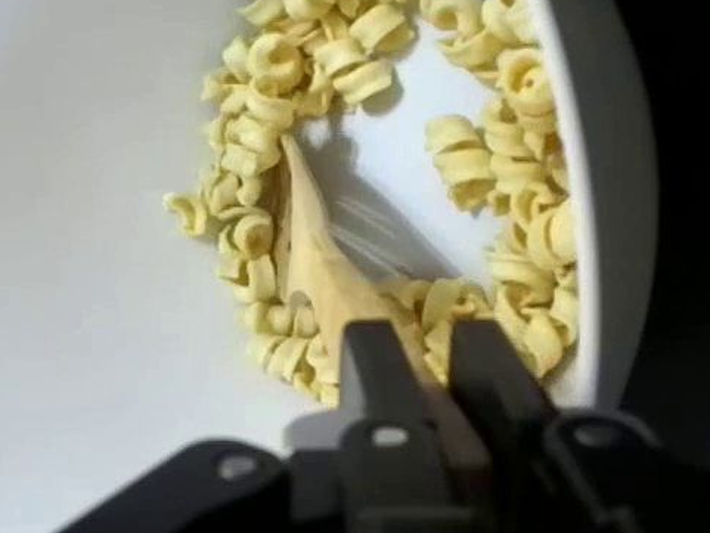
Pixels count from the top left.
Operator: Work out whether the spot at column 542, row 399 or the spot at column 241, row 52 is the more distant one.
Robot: The spot at column 241, row 52
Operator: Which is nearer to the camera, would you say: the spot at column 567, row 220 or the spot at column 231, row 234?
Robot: The spot at column 567, row 220
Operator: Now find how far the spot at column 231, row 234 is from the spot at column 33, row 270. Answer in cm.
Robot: About 7.9cm
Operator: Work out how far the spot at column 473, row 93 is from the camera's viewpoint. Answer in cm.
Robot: About 37.6cm
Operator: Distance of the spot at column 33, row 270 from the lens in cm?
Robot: About 40.0cm
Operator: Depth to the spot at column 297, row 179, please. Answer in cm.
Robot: About 40.7cm
